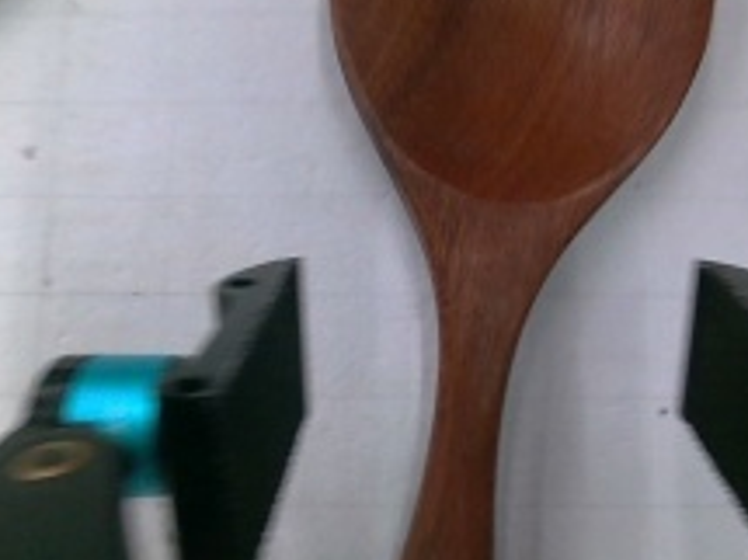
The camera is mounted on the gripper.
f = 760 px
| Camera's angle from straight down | 10 degrees |
